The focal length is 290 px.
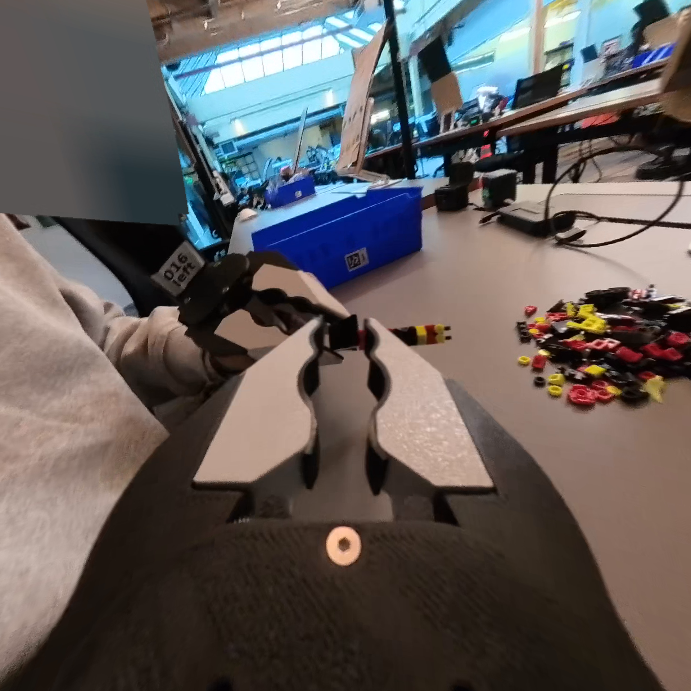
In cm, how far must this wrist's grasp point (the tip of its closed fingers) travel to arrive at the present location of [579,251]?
37.8

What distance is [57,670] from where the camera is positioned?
0.132 feet

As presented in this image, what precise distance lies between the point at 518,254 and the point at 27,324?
532 millimetres

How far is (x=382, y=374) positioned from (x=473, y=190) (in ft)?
2.981

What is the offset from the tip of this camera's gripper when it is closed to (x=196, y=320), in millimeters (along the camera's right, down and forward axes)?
(-114, -5, 69)

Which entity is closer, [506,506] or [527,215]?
[506,506]

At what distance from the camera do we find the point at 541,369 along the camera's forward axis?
23.1 cm

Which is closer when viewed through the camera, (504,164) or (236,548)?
(236,548)

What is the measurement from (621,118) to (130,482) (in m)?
2.414

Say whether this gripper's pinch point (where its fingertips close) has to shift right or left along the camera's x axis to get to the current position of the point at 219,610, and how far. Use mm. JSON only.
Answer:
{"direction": "left", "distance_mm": 19}

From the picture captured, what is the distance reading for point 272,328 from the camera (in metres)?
0.191

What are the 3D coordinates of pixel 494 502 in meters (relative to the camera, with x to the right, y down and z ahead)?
(0.031, 0.033, 0.060)

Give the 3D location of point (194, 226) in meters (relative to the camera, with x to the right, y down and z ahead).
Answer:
(-1.949, -1.540, 3.742)

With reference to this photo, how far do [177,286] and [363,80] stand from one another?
1.297 meters

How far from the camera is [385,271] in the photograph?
1.632 feet

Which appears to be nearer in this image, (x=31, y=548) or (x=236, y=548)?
(x=236, y=548)

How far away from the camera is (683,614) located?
113 millimetres

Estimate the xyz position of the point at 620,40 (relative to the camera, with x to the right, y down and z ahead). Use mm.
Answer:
(4254, -4716, 4488)

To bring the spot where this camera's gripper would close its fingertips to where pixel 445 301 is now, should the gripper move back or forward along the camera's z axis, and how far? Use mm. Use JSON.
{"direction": "forward", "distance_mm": 208}

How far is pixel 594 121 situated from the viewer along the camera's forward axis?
5.948 feet

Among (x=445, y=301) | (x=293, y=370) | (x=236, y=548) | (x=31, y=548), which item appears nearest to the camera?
(x=236, y=548)

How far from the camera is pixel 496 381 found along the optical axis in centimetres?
23.4

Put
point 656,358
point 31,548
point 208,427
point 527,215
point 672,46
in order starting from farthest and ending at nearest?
point 672,46 → point 527,215 → point 656,358 → point 31,548 → point 208,427

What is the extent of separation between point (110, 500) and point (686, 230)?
61.5 centimetres

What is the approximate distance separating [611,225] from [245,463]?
1.806ft

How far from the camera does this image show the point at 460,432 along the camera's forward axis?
0.075 metres

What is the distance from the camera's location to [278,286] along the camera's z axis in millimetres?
207
